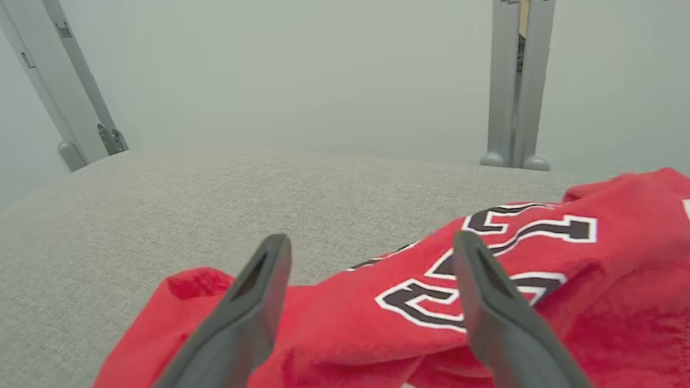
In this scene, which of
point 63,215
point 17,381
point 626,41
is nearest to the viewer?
point 17,381

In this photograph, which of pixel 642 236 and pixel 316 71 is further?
pixel 316 71

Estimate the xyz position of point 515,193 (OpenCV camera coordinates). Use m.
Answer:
(0.141, 0.000, 0.335)

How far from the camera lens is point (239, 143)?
3.053ft

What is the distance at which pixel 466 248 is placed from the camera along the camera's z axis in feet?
0.317

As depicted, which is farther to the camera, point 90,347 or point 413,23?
point 413,23

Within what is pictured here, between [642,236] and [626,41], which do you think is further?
[626,41]

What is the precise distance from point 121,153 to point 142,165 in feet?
0.246

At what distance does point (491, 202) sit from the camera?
325 millimetres

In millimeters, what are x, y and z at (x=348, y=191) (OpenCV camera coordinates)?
(4, -2, 368)

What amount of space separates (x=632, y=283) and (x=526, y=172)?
22.6 centimetres

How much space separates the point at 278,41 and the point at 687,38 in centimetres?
60.9

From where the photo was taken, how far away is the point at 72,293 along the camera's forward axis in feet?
0.982

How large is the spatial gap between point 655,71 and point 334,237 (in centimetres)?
50.3

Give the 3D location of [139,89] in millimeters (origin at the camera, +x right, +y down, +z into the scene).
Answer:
(-492, -249, 997)

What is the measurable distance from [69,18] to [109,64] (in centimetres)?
13.5

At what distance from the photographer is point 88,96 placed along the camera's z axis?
1.073 meters

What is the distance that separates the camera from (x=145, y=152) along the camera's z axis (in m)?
0.561

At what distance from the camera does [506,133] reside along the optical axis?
2.135 feet

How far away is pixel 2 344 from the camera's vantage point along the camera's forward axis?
0.269 m

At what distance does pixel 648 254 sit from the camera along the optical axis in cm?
15.3

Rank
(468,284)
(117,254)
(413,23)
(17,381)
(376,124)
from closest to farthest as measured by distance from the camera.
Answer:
(468,284)
(17,381)
(117,254)
(413,23)
(376,124)

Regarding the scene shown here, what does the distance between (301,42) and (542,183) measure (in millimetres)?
527
